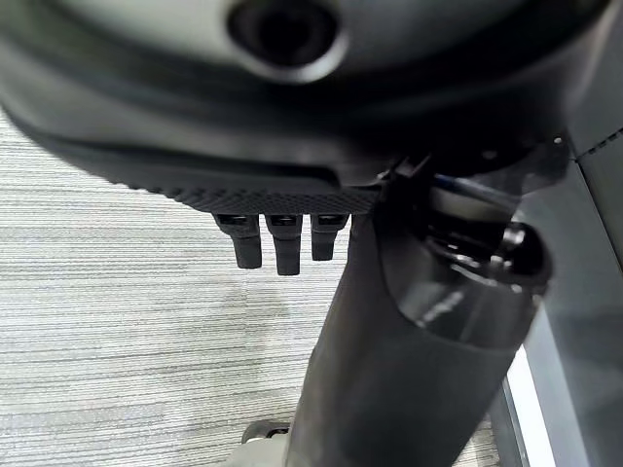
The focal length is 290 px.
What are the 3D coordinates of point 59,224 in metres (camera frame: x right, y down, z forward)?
(-0.513, -0.040, 0.569)

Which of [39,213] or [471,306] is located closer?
[471,306]

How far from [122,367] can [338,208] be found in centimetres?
59.5

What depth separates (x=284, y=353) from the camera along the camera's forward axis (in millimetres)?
584

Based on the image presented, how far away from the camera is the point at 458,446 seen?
7.4 centimetres

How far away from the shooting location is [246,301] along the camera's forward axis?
60.4 centimetres

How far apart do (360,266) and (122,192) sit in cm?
71.2

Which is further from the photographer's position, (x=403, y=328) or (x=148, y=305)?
(x=148, y=305)

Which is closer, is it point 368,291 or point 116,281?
point 368,291

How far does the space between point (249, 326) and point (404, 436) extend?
1.809 ft

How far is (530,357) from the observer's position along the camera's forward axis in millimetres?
530

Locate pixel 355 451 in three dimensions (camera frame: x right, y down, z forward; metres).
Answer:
(0.008, 0.056, 0.079)

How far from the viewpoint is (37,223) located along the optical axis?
22.10 inches

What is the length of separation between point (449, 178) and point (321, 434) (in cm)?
8.0

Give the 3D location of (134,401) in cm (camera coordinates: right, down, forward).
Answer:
(-31.9, 26.2, 49.4)

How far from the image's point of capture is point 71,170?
0.62 metres

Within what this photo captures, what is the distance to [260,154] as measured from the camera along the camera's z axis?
0.179ft

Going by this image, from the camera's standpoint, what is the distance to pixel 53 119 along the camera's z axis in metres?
0.05

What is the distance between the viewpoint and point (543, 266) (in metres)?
0.06

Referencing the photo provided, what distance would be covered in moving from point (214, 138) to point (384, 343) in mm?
54

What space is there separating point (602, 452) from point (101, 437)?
33.28 inches
